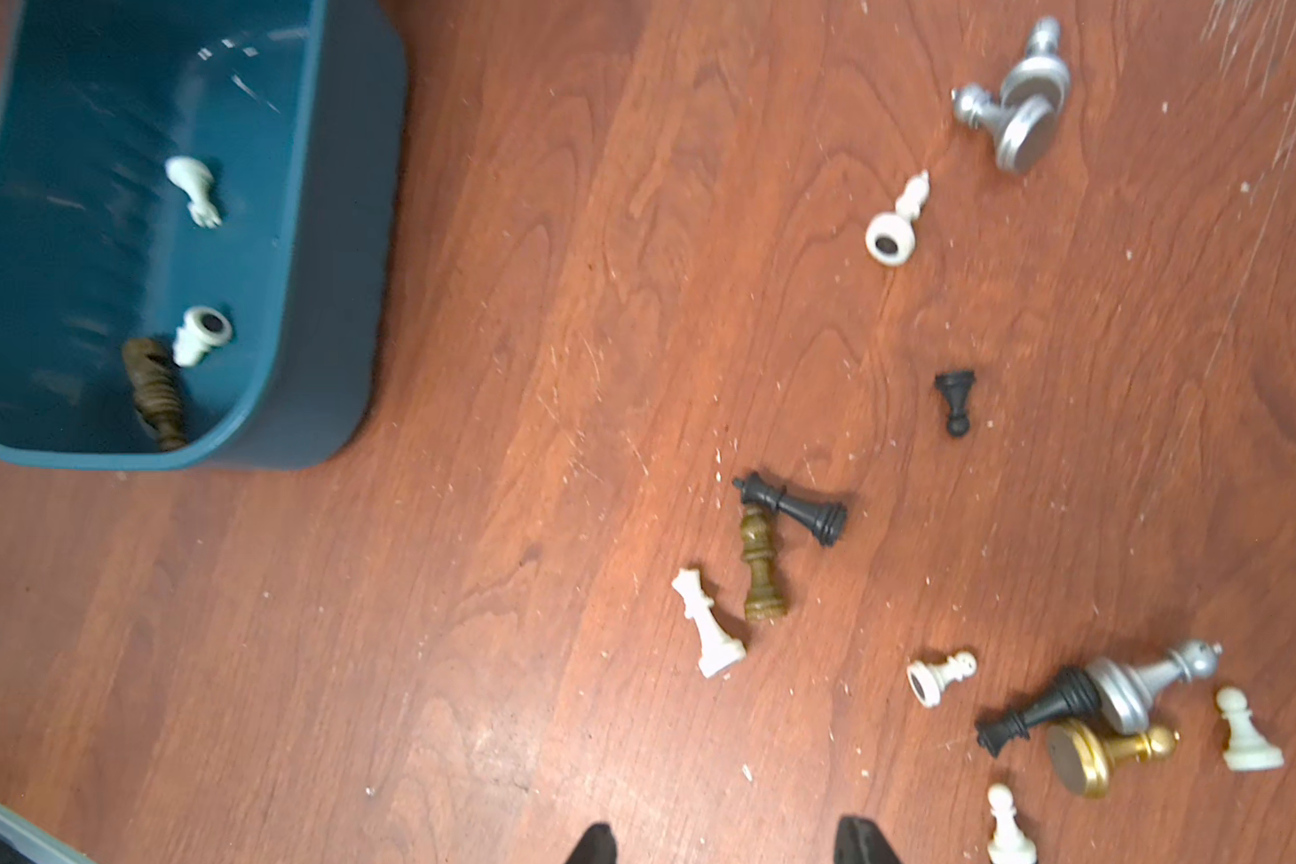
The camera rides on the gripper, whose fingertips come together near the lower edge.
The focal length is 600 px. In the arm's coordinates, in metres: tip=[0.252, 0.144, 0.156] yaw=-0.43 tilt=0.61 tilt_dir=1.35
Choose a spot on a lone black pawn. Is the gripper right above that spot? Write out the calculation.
Lone black pawn: at (954, 400)
Going straight down, the gripper lands at: (794, 708)
Error right in the image ≈ 0.064 m
Error up in the image ≈ 0.113 m
Image right, in the arm's axes = (cos(yaw), sin(yaw)) = (cos(-0.43), sin(-0.43)) = (0.909, -0.417)
Image up, in the arm's axes = (-sin(yaw), cos(yaw)) = (0.417, 0.909)
Move = error right · image right + error up · image up = 0.064 · (0.909, -0.417) + 0.113 · (0.417, 0.909) = (0.105, 0.076) m
New position = tip + move = (0.252, 0.144) + (0.105, 0.076) = (0.357, 0.220) m
Distance to move = √(0.105² + 0.076²) = 0.130 m
Lined up (within 0.02 m)? 0.130 ≥ 0.02, so no
